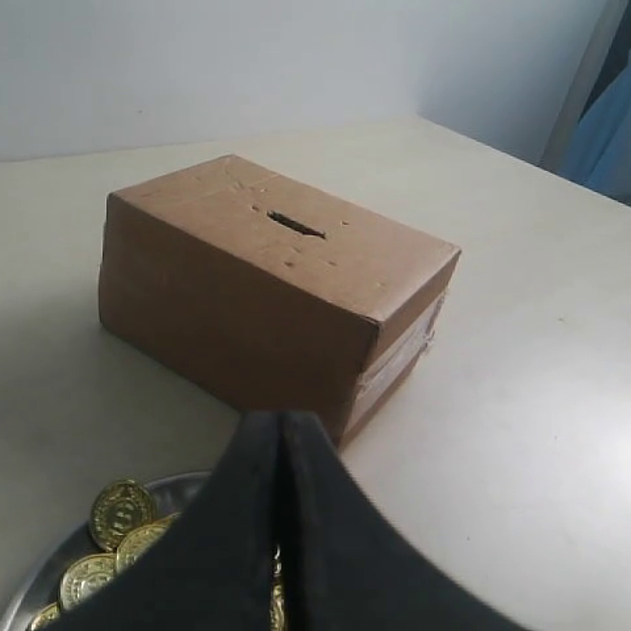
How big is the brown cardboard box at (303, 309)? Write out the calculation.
Physical size ≈ 22.4 cm
Edge pixels: (106, 228), (417, 356)
Apparent size = sqrt((417 - 106)^2 + (356 - 228)^2) = 336 px
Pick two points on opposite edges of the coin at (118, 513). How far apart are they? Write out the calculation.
Physical size ≈ 2.3 cm
Edge pixels: (101, 490), (130, 529)
Apparent size = sqrt((130 - 101)^2 + (529 - 490)^2) = 49 px
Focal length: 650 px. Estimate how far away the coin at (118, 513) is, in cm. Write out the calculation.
Depth = focal length * physical size / apparent size = 650 * 2.3 / 49 = 30.5 cm
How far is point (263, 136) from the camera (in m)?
0.876
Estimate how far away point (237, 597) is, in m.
0.063
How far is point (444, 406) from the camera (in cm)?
45.3
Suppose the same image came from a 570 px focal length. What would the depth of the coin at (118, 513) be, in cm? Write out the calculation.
Depth = focal length * physical size / apparent size = 570 * 2.3 / 49 = 26.8 cm
